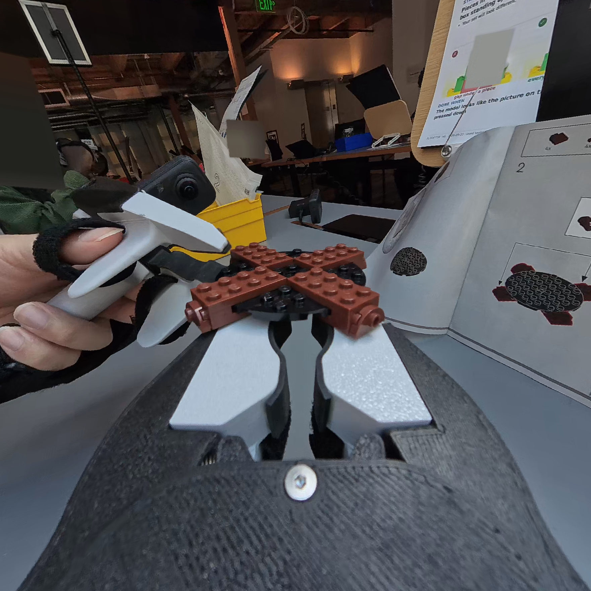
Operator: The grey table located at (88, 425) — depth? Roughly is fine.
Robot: ~0.26 m
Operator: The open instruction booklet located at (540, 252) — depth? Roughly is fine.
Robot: ~0.19 m
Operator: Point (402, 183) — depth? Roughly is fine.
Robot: ~2.14 m
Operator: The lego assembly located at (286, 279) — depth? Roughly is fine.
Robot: ~0.10 m
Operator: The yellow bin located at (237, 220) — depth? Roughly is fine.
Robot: ~0.57 m
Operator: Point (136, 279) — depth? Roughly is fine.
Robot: ~0.19 m
